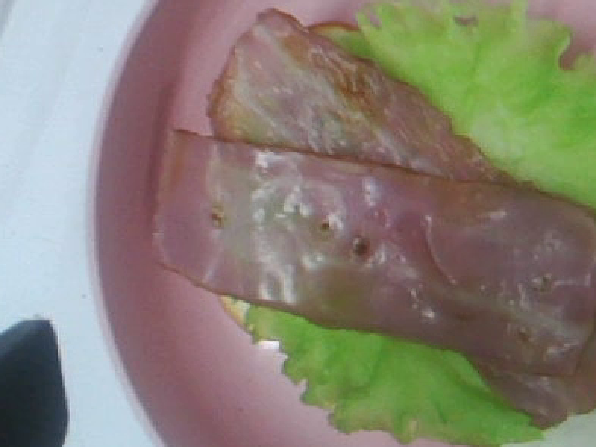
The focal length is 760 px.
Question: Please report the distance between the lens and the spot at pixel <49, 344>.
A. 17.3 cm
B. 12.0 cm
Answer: B. 12.0 cm

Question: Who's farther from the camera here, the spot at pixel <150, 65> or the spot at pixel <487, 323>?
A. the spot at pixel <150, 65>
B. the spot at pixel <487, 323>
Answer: A. the spot at pixel <150, 65>

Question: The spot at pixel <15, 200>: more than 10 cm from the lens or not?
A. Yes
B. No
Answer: A. Yes

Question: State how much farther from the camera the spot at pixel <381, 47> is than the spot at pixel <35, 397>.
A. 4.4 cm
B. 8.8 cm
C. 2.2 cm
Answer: B. 8.8 cm

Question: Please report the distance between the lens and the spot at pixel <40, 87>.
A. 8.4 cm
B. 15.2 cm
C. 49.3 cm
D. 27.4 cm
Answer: D. 27.4 cm

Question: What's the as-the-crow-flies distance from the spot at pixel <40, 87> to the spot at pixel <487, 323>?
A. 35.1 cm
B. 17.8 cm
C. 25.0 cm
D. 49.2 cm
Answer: B. 17.8 cm

